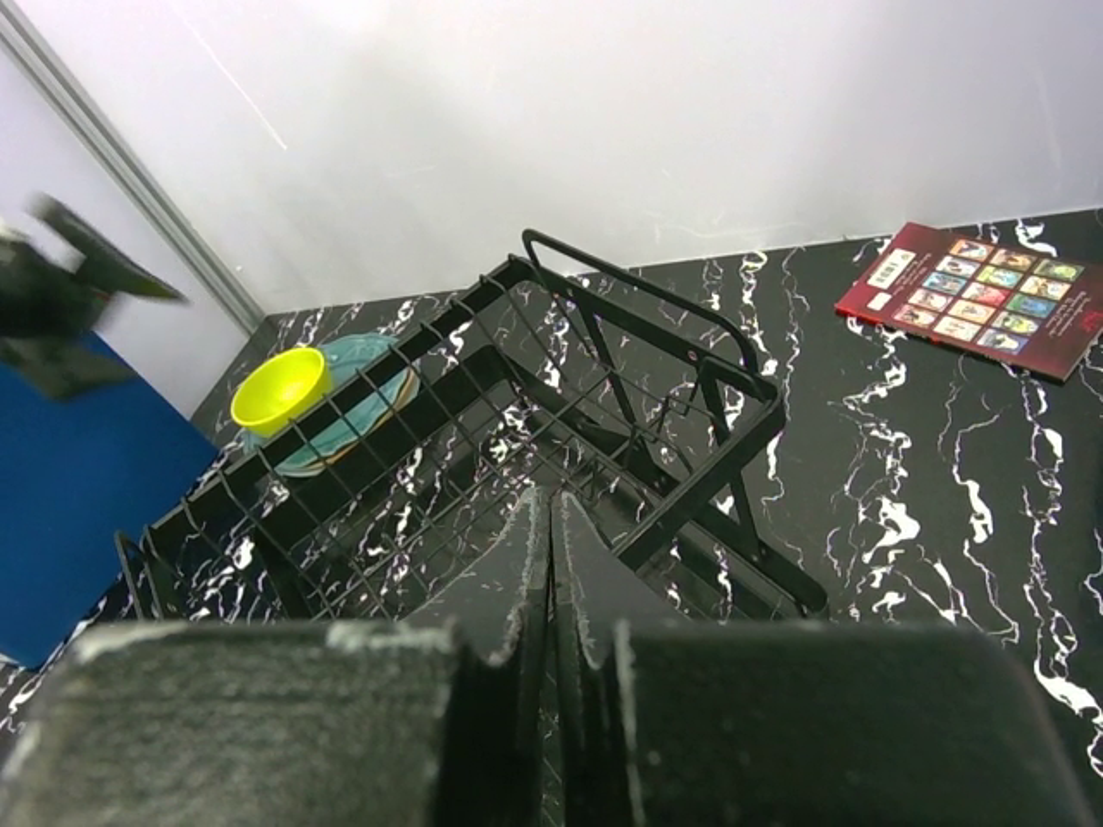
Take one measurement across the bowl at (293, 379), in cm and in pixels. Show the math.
Actual size: about 11.2 cm
Edge pixels: (237, 422), (325, 357)
Size in pixels = sqrt((325 - 237)^2 + (422 - 357)^2) = 109 px
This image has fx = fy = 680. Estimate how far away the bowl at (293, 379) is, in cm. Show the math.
Distance = focal length * actual size / size in pixels = 680 * 11.2 / 109 = 69.9 cm
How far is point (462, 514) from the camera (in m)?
0.626
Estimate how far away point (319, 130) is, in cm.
75.4
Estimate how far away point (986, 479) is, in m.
0.484
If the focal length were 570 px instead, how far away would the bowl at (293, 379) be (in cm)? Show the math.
Distance = focal length * actual size / size in pixels = 570 * 11.2 / 109 = 58.6 cm
